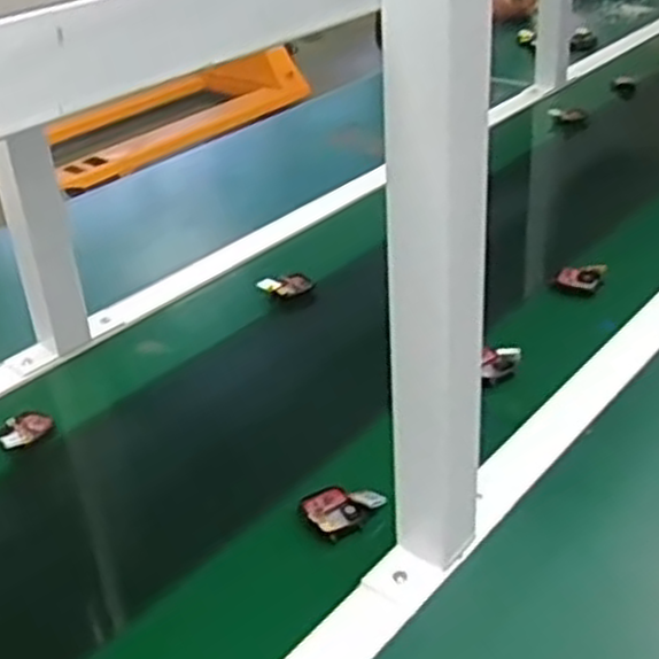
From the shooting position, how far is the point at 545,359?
853 mm

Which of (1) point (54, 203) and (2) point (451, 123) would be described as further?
(1) point (54, 203)

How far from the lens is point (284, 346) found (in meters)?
0.908

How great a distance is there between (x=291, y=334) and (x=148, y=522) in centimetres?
24.5

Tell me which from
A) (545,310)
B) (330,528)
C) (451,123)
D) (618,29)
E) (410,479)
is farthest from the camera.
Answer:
(618,29)

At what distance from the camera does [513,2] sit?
5.247 feet

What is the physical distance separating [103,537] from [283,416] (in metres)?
0.232

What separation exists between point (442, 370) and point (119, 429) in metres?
0.471

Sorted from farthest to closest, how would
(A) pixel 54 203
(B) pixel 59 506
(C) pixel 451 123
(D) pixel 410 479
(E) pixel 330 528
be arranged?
(B) pixel 59 506, (A) pixel 54 203, (E) pixel 330 528, (D) pixel 410 479, (C) pixel 451 123

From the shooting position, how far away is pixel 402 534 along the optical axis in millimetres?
590

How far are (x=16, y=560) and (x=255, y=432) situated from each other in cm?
55.1

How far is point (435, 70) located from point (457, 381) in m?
0.187

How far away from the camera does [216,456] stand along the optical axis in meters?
0.909

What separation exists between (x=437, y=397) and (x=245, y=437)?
42.5 centimetres

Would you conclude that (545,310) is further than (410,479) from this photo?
Yes

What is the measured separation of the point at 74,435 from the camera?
0.881 m

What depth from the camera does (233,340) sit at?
897mm

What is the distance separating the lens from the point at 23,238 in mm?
768

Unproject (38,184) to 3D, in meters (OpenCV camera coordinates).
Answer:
(-0.254, -0.127, 0.750)

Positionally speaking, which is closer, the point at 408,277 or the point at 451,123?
the point at 451,123

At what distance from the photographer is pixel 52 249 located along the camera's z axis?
2.561 ft

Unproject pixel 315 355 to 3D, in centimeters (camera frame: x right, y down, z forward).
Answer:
(-1.5, 2.7, 91.5)

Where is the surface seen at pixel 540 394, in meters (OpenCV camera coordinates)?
(0.198, 0.061, 0.844)
